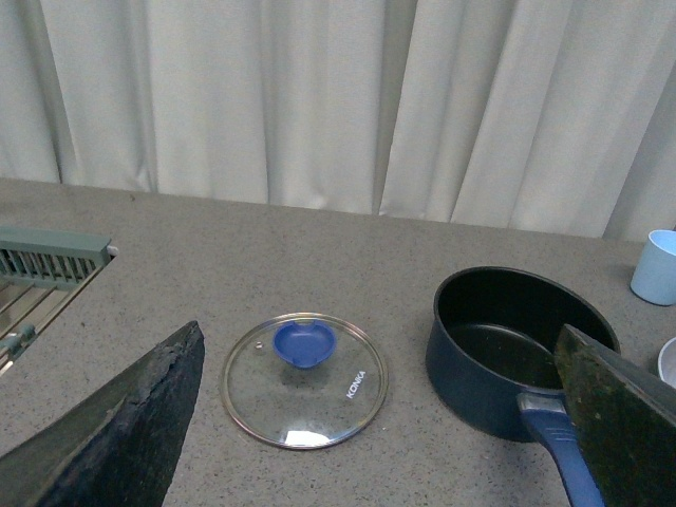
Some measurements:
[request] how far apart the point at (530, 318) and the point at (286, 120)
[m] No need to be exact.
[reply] Approx. 0.46 m
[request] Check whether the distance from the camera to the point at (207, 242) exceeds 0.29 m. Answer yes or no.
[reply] Yes
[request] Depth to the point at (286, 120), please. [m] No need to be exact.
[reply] Approx. 0.68 m
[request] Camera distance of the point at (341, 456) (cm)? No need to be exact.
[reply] Approx. 37 cm
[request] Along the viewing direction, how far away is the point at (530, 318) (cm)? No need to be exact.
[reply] Approx. 48 cm
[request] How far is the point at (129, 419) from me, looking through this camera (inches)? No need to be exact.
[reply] Approx. 3 in
